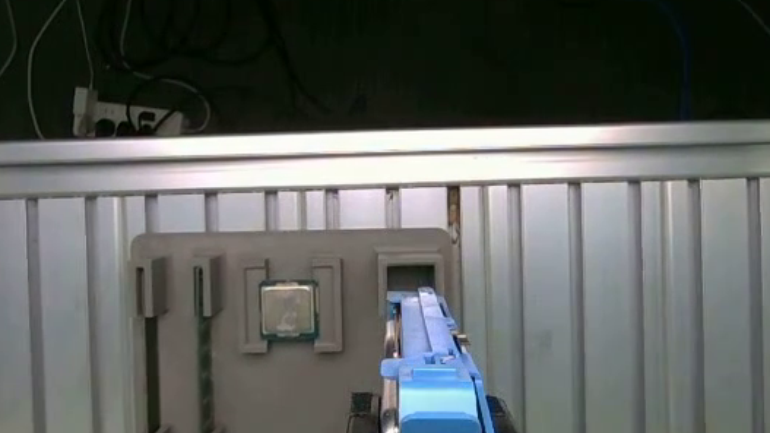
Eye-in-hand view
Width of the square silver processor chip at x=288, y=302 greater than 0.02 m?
Yes.
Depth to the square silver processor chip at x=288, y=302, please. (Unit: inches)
14.2
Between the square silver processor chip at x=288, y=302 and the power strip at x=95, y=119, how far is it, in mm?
1032
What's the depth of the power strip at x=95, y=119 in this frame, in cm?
120.2
